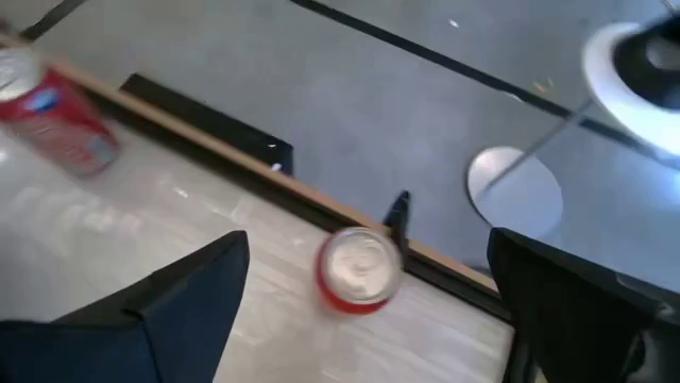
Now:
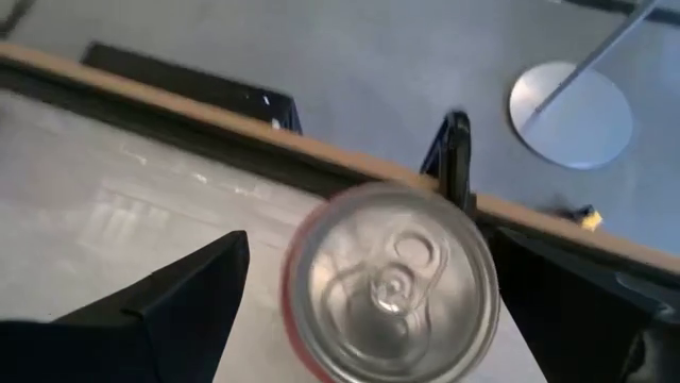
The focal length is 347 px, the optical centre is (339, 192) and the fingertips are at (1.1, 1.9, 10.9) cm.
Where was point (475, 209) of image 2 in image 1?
[407, 248]
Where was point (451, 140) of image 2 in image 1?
[399, 207]
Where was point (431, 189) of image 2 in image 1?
[386, 234]
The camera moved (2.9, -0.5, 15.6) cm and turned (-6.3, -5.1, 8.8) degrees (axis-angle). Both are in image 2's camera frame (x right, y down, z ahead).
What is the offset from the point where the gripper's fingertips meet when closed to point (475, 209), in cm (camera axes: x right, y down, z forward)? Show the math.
In image 1: (407, 248)
Lens distortion: small
With the camera's turn undone = (407, 248) rotated by (6.3, 5.1, -8.8) degrees = (444, 197)
Parallax in x = 444 - 475 = -31 px
Pixels from centre = 444 - 339 = 105 px
Depth = (focal length * move right - pixels from centre * move ahead) / parallax = (347 * 2.9 - 105 * 15.6) / (-31) = (1006.3 - 1638) / (-31) = -631.7 / (-31) = 20.4 cm
Right of the camera = (x - centre x) * depth / focal length = (475 - 339) * 20.4 / 347 = 8.0 cm
Down from the camera = (y - centre y) * depth / focal length = (209 - 192) * 20.4 / 347 = 1.0 cm
Offset = (right, down, depth) - fingertips = (8.0, 1.0, 20.4) - (1.1, 1.9, 10.9) = (6.9, -0.9, 9.5) cm
Between the fingers? no
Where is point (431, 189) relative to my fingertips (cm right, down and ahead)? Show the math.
In image 1: (386, 234)
Lens distortion: small
With the camera's turn undone = (386, 234) rotated by (6.3, 5.1, -8.8) degrees = (420, 186)
Parallax in x = 420 - 431 = -11 px
Pixels from centre = 420 - 339 = 81 px
Depth = (focal length * move right - pixels from centre * move ahead) / parallax = (347 * 2.9 - 81 * 15.6) / (-11) = (1006.3 - 1263.6) / (-11) = -257.3 / (-11) = 23.4 cm
Right of the camera = (x - centre x) * depth / focal length = (431 - 339) * 23.4 / 347 = 6.2 cm
Down from the camera = (y - centre y) * depth / focal length = (189 - 192) * 23.4 / 347 = -0.2 cm
Offset = (right, down, depth) - fingertips = (6.2, -0.2, 23.4) - (1.1, 1.9, 10.9) = (5.1, -2.1, 12.5) cm
Between the fingers? no
